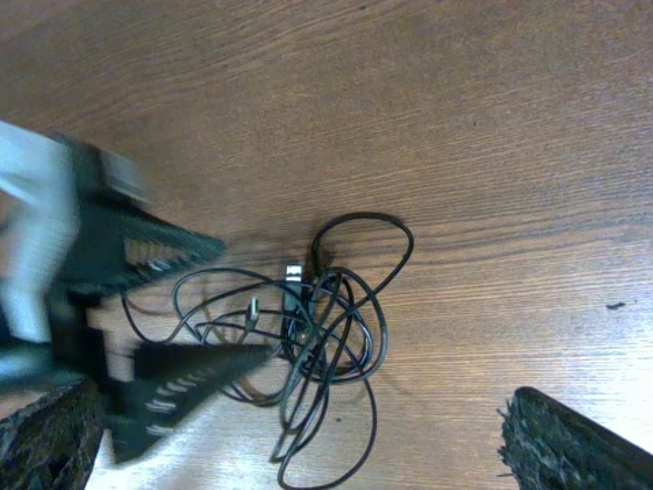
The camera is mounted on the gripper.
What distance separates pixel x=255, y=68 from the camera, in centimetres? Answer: 33.4 cm
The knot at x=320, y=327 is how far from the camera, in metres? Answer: 0.355 m
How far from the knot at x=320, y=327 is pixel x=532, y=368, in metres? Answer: 0.156 m
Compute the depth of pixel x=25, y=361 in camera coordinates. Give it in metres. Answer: 0.174 m
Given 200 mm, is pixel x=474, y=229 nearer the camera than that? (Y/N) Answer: N
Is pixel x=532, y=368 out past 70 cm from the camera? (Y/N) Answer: N
